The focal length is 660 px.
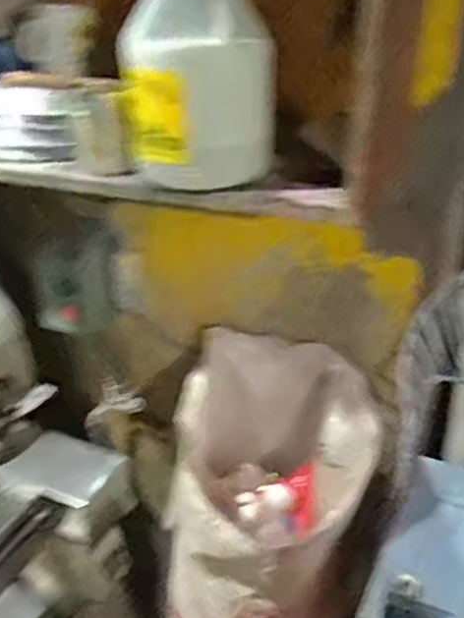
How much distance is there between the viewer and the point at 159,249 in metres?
1.125

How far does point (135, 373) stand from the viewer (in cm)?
124.6

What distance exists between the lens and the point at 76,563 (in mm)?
1138

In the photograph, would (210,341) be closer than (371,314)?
No

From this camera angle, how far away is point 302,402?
1086 mm

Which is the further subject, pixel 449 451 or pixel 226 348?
pixel 449 451

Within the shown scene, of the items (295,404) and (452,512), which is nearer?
(452,512)

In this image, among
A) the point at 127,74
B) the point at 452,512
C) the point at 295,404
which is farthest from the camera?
the point at 295,404

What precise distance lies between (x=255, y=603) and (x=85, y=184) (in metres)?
0.607

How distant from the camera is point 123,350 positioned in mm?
1230

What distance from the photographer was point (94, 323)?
122.1cm

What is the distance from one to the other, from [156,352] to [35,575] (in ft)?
1.476

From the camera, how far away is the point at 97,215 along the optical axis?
3.680 ft

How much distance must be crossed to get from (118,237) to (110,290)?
4.15 inches

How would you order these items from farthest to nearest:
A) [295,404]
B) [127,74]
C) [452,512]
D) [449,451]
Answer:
[449,451] → [295,404] → [452,512] → [127,74]

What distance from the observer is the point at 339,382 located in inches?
40.96

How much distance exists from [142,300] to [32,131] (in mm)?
371

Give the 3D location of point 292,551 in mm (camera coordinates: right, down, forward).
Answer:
(75, 302, 810)

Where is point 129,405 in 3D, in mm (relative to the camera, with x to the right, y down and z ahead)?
(-194, 183, 1245)

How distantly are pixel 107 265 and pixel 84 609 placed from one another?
60.3cm

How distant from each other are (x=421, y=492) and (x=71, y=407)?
68.6cm

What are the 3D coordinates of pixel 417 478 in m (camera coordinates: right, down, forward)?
(0.286, 0.262, 1.004)

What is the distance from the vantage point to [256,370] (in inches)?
43.83
